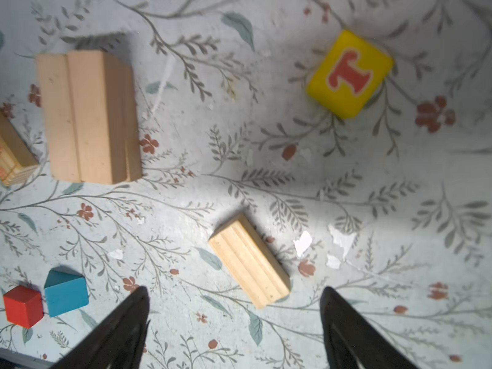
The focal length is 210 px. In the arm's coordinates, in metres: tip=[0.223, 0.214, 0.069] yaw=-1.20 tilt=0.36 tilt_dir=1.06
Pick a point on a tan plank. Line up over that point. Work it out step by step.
Tan plank: at (242, 251)
Going straight down, the gripper lands at: (249, 246)
Gap right in the picture ≈ -0.004 m
Gap up in the picture ≈ -0.005 m
Picture right, in the arm's axes = (cos(yaw), sin(yaw)) = (cos(-1.20), sin(-1.20)) = (0.362, -0.932)
Picture up, in the arm's axes = (-sin(yaw), cos(yaw)) = (0.932, 0.362)
Move = gap right · picture right + gap up · picture up = -0.004 · (0.362, -0.932) + (-0.005) · (0.932, 0.362) = (-0.006, 0.002) m
Target = tip + move = (0.223, 0.214) + (-0.006, 0.002) = (0.217, 0.216) m
Distance to move = √((-0.006)² + 0.002²) = 0.006 m
Lined up before the move (within 0.02 m)? 0.006 < 0.02, so yes
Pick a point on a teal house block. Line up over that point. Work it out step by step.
Teal house block: at (66, 290)
Going straight down, the gripper lands at: (249, 246)
Gap right in the picture ≈ -0.172 m
Gap up in the picture ≈ -0.063 m
Picture right, in the arm's axes = (cos(yaw), sin(yaw)) = (cos(-1.20), sin(-1.20)) = (0.362, -0.932)
Picture up, in the arm's axes = (-sin(yaw), cos(yaw)) = (0.932, 0.362)
Move = gap right · picture right + gap up · picture up = -0.172 · (0.362, -0.932) + (-0.063) · (0.932, 0.362) = (-0.121, 0.137) m
Target = tip + move = (0.223, 0.214) + (-0.121, 0.137) = (0.102, 0.351) m
Distance to move = √((-0.121)² + 0.137²) = 0.183 m
Lined up before the move (within 0.02 m)? 0.183 ≥ 0.02, so no
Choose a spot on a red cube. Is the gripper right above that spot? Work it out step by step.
Red cube: at (23, 304)
Going straight down, the gripper lands at: (249, 246)
Gap right in the picture ≈ -0.225 m
Gap up in the picture ≈ -0.085 m
Picture right, in the arm's axes = (cos(yaw), sin(yaw)) = (cos(-1.20), sin(-1.20)) = (0.362, -0.932)
Picture up, in the arm's axes = (-sin(yaw), cos(yaw)) = (0.932, 0.362)
Move = gap right · picture right + gap up · picture up = -0.225 · (0.362, -0.932) + (-0.085) · (0.932, 0.362) = (-0.161, 0.179) m
Target = tip + move = (0.223, 0.214) + (-0.161, 0.179) = (0.062, 0.393) m
Distance to move = √((-0.161)² + 0.179²) = 0.241 m
Lined up (within 0.02 m)? 0.241 ≥ 0.02, so no
